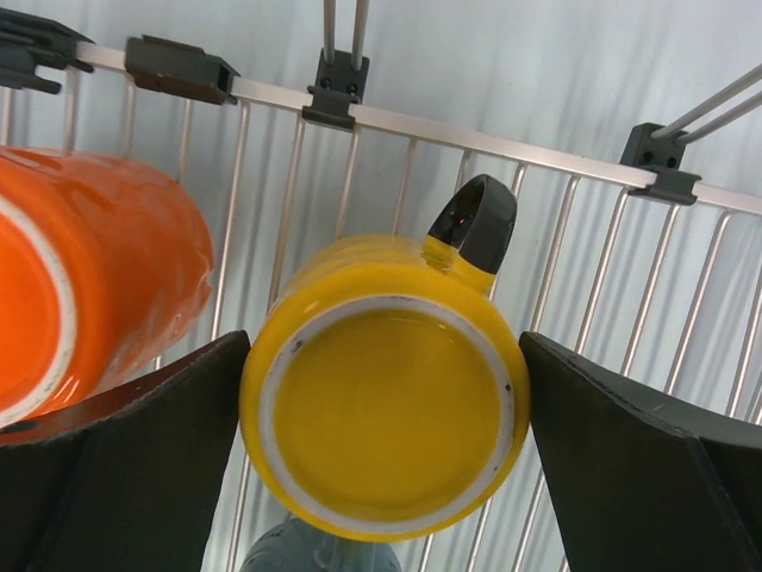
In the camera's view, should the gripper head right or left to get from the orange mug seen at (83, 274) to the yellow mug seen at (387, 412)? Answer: Right.
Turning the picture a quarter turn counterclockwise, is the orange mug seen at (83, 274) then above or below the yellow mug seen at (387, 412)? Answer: Below.
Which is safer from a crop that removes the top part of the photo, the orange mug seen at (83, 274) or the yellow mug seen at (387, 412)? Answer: The yellow mug.
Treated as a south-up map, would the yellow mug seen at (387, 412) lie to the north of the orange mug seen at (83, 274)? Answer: Yes.
